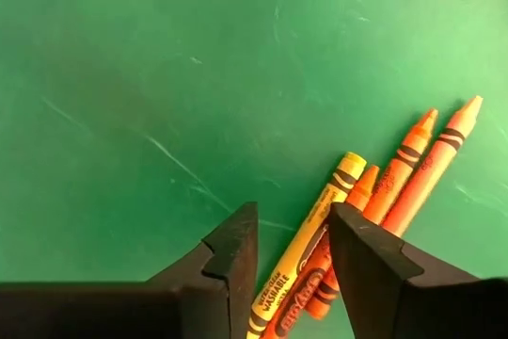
**Would you be wrong to say the yellow crayon at (346, 173) is in neither the centre nor the left of the picture?**
No

**Which side edge, right or left, would the orange crayon at (399, 169) leave the frame through if it took the shortest horizontal path out?**
Right

